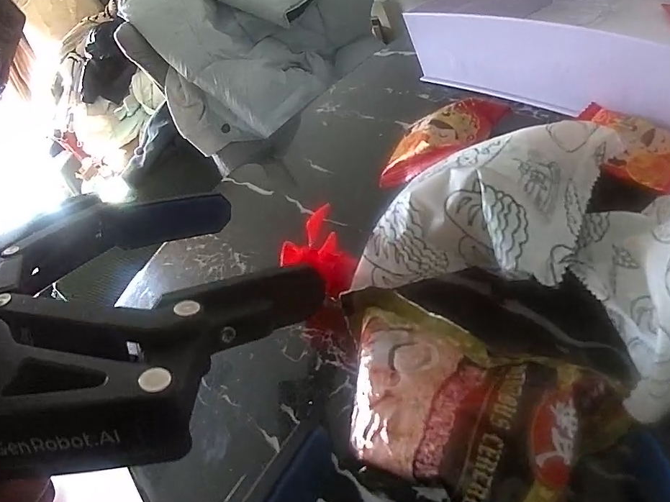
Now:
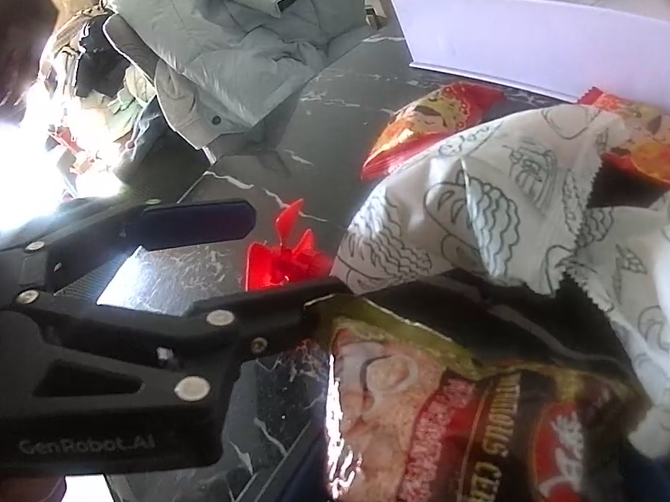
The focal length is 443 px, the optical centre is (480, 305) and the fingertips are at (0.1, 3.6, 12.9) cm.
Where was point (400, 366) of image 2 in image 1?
[424, 352]
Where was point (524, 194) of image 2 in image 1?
[532, 200]
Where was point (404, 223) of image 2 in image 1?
[425, 225]
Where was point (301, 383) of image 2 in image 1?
[328, 371]
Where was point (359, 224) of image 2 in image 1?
[384, 227]
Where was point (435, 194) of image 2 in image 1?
[454, 200]
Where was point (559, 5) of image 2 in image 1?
[559, 26]
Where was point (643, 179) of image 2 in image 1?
[636, 187]
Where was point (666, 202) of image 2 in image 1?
[655, 207]
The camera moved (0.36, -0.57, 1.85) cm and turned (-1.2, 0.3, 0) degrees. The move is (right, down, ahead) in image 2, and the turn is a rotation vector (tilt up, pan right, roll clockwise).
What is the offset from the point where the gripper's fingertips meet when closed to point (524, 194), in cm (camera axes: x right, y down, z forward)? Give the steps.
In image 1: (532, 200)
Lens distortion: small
Without the rotation = (532, 200) rotated by (1.2, -0.3, 0) degrees = (530, 190)
Shift in x = 530 − 524 = 6 px, too small to triangulate
Depth by eye ≈ 11.9 cm
Right of the camera = (x − centre x) × depth ÷ focal length = (524 − 480) × 11.9 ÷ 443 = 1.2 cm
Down from the camera = (y − centre y) × depth ÷ focal length = (194 − 305) × 11.9 ÷ 443 = -3.0 cm
From the fingertips = (right, down, depth) − fingertips = (1.2, -3.0, 11.9) − (0.1, 3.6, 12.9) = (1.1, -6.6, -1.0) cm
Would the fingertips close on that exact spot? no
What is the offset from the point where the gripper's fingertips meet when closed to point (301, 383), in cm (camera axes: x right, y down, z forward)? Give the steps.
In image 1: (328, 371)
Lens distortion: too large to triangulate
Depth by eye ≈ 15.9 cm
Right of the camera ≈ -6.9 cm
Down from the camera ≈ 3.0 cm
From the fingertips = (right, down, depth) − fingertips = (-6.9, 3.0, 15.9) − (0.1, 3.6, 12.9) = (-7.0, -0.6, 3.0) cm
Would the fingertips close on that exact spot? no
